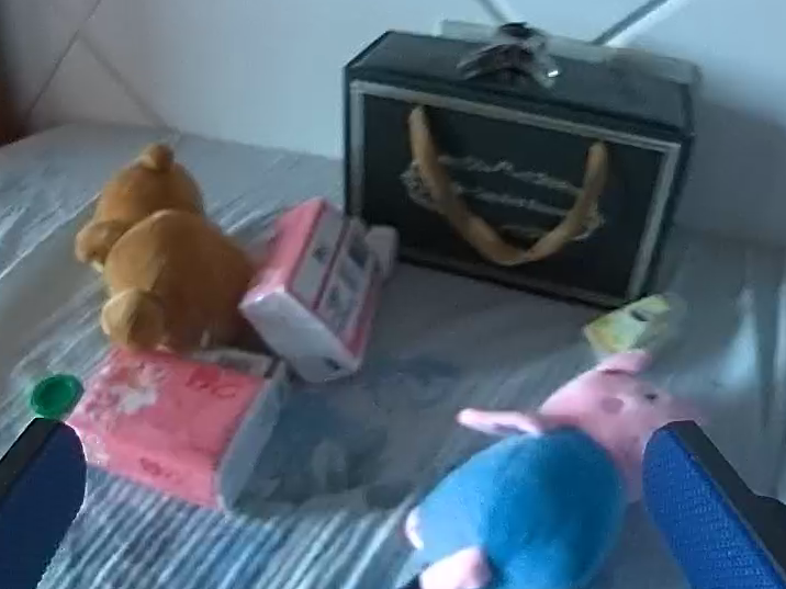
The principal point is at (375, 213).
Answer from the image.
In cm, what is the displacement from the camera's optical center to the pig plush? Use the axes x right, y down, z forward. (7.3, 14.9, 30.0)
